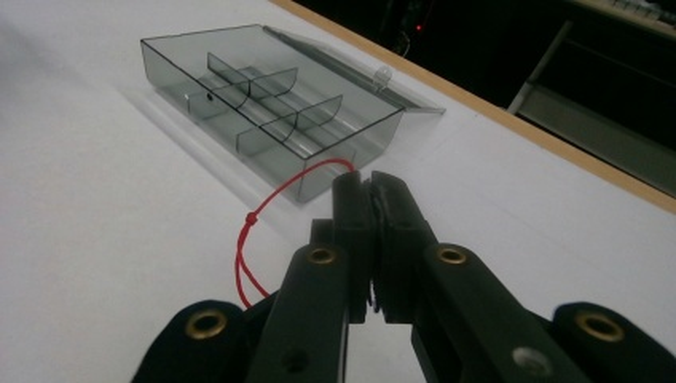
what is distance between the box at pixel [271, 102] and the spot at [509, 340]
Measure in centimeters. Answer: 30.9 cm.
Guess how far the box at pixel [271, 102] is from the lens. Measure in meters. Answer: 0.328 m.
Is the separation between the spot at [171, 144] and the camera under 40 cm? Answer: Yes.
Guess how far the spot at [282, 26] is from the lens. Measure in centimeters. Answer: 48.5 cm.
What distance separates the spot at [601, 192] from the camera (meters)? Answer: 0.347 m.
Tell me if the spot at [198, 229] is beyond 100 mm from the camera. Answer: Yes.
